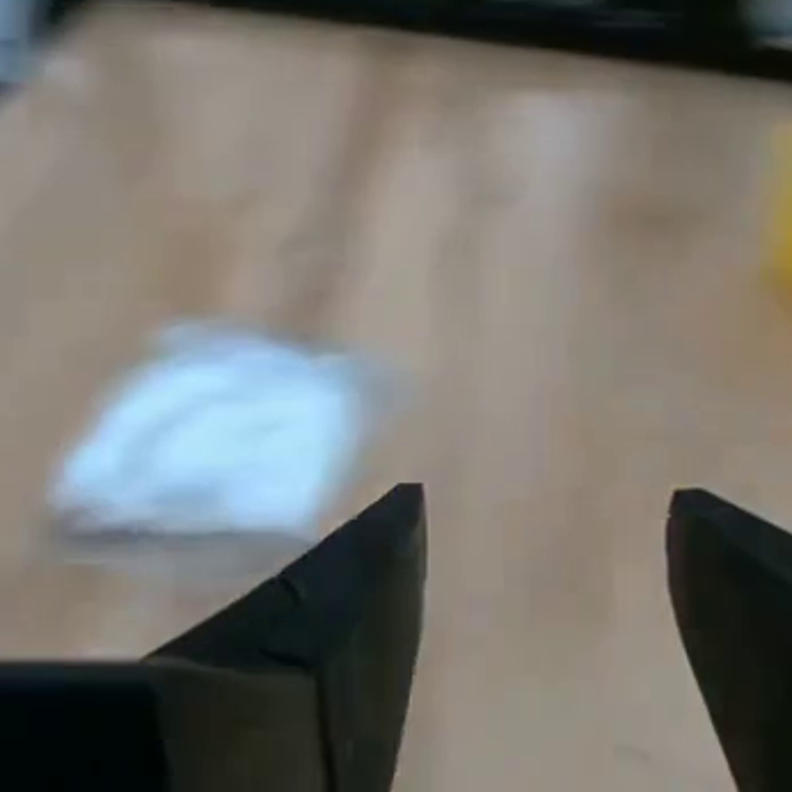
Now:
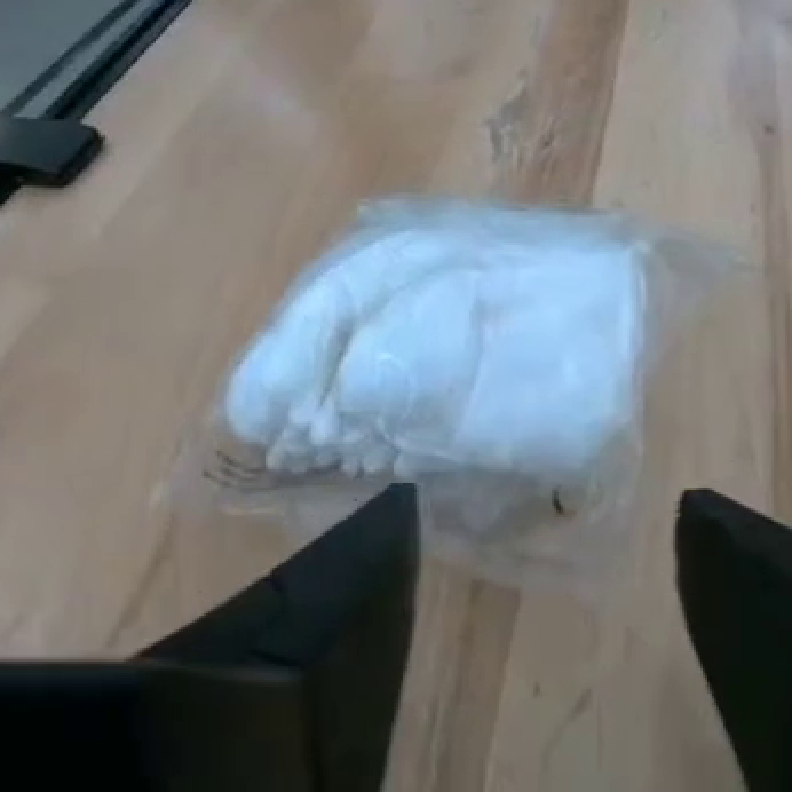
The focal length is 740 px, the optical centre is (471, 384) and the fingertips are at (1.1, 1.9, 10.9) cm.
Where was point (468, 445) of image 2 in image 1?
[225, 515]
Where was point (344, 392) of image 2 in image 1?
[149, 477]
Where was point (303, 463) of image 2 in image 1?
[125, 529]
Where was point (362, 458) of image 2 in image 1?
[162, 523]
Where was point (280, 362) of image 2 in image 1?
[109, 455]
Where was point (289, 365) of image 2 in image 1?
[115, 457]
